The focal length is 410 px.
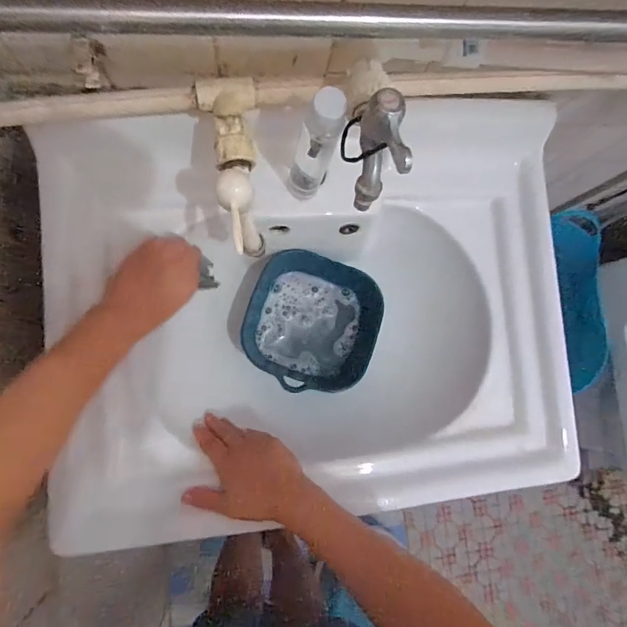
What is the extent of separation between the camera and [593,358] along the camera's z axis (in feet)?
3.65

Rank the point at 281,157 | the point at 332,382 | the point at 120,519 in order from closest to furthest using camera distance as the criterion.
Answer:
the point at 120,519
the point at 281,157
the point at 332,382

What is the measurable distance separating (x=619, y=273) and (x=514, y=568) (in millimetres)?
975

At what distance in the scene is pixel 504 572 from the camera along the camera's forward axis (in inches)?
51.43

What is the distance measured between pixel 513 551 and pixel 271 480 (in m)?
1.26

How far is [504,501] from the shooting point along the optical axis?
1.33m

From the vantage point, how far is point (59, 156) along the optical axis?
1.384ft

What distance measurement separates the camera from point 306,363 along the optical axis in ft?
1.99

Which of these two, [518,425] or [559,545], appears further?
[559,545]

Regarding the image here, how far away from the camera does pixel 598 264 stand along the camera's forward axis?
1.07m

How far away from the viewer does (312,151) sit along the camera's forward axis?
41.0 centimetres

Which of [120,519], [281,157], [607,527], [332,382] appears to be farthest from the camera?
[607,527]

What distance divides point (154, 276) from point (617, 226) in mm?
1107

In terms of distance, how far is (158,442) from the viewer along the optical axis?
0.45 metres

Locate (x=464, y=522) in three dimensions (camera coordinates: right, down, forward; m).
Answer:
(0.472, 0.654, 1.283)

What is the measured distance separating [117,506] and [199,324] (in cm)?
24.5

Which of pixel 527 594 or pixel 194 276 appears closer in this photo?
pixel 194 276

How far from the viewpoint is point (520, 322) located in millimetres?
529

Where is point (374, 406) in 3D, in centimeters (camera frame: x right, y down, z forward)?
(9.0, 13.8, 61.0)

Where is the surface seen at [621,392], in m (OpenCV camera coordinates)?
(0.778, 0.199, 1.035)

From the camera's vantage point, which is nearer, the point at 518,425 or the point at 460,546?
the point at 518,425

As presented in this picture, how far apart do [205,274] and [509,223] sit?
40.0 centimetres

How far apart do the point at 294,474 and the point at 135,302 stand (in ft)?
0.81
